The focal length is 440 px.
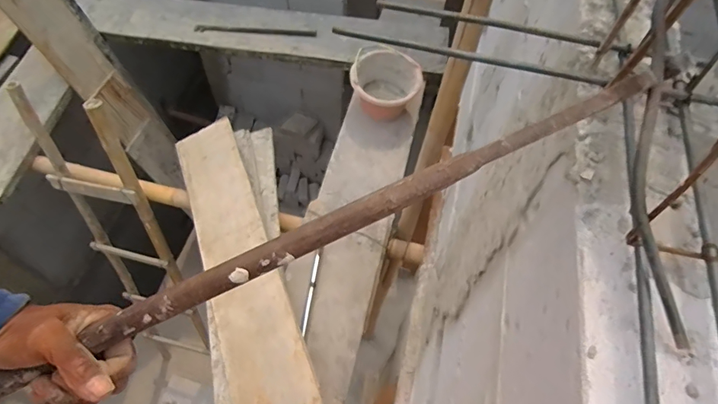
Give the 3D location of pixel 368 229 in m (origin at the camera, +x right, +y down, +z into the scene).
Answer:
(0.028, 0.099, 1.629)

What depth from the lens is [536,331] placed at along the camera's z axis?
0.455 meters

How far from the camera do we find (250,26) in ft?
7.570

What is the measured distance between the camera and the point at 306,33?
6.931 ft

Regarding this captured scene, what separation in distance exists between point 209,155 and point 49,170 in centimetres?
81.7

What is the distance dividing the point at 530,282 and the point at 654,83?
0.243 m

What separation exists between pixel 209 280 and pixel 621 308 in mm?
319

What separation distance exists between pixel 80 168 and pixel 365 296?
1.424 m

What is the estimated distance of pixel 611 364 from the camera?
0.341 metres

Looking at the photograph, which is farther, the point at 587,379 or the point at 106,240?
the point at 106,240

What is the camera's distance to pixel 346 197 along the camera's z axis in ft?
6.038

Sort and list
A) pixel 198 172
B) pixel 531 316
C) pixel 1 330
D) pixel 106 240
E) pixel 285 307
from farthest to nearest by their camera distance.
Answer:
pixel 106 240, pixel 198 172, pixel 285 307, pixel 531 316, pixel 1 330

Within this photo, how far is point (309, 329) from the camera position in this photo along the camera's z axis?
1.459 metres

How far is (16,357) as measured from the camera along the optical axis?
1.014ft

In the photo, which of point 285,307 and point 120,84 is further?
point 120,84

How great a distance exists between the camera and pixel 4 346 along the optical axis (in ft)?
0.999

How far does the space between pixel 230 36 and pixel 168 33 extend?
0.358 m

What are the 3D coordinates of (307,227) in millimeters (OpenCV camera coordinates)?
(-41, 19, 339)

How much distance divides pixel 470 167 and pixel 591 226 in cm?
14.2

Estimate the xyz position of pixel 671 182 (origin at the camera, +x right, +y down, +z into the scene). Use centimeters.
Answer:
(28.4, -1.9, 42.4)

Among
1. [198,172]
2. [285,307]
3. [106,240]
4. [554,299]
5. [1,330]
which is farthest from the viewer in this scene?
[106,240]

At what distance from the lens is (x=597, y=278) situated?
376mm

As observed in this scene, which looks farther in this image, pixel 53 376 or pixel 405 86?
pixel 405 86
